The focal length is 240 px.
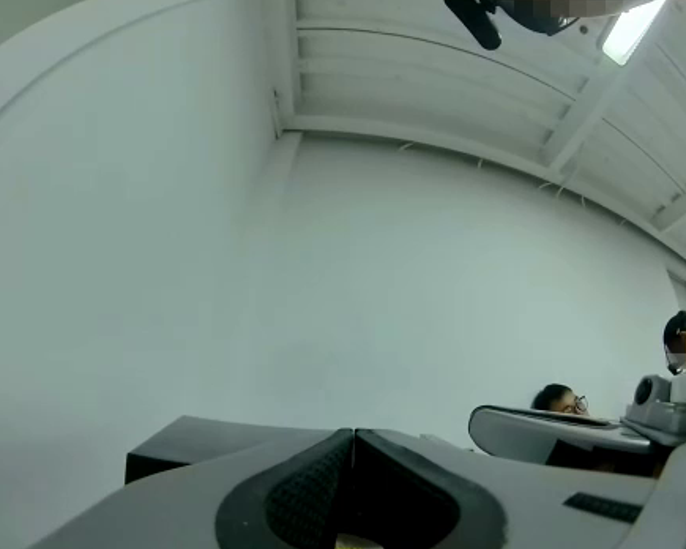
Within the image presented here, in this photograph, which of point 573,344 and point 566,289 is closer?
point 573,344

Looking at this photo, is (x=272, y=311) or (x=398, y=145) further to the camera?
(x=398, y=145)

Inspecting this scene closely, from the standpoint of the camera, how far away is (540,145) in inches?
57.97

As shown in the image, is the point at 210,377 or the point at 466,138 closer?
the point at 210,377

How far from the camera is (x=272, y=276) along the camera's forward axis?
3.595 feet

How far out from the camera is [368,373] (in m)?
0.913

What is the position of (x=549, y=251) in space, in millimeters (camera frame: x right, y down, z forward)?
(1352, -198, 1277)

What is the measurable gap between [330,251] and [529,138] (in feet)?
5.886

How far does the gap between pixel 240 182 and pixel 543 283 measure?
1754 mm

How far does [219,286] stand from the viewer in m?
0.978

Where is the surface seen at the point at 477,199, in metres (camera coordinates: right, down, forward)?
(0.865, -0.513, 1.427)

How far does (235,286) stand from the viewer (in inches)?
39.88

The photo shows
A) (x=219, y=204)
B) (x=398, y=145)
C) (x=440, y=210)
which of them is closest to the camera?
(x=219, y=204)

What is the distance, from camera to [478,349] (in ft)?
3.187

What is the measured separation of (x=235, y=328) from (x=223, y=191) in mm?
591

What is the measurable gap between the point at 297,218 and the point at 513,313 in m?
1.246

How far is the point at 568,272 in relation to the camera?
3.981 feet

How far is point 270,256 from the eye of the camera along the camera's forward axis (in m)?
1.149

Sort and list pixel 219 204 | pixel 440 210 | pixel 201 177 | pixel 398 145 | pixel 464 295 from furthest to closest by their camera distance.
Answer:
1. pixel 398 145
2. pixel 440 210
3. pixel 464 295
4. pixel 219 204
5. pixel 201 177

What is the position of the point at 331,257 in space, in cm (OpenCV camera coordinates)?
(-5.4, -8.1, 116.2)

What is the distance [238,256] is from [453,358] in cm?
109.3

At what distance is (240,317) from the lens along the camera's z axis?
0.951 m

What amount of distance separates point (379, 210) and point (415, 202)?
0.239 m
